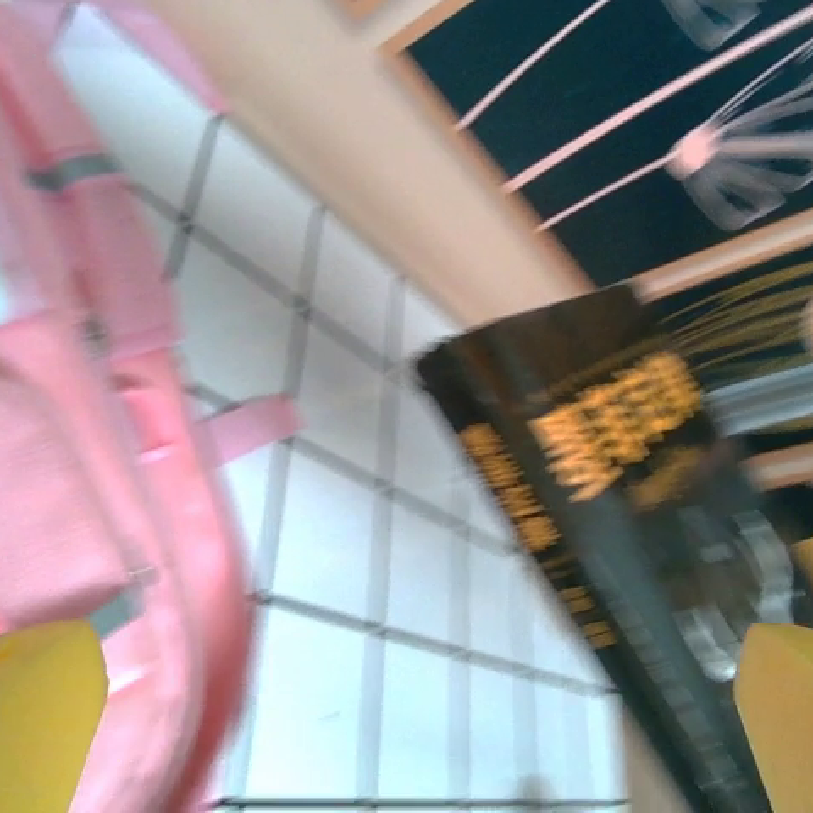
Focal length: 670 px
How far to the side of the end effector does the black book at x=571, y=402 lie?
Right by 4.7 cm
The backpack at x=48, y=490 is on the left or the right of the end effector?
Left
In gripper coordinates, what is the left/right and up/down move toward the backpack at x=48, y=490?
Left by 12.0 cm / down by 4.7 cm
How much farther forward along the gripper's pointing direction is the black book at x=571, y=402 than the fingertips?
11.9 cm
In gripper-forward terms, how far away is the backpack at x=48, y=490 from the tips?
11.2 cm
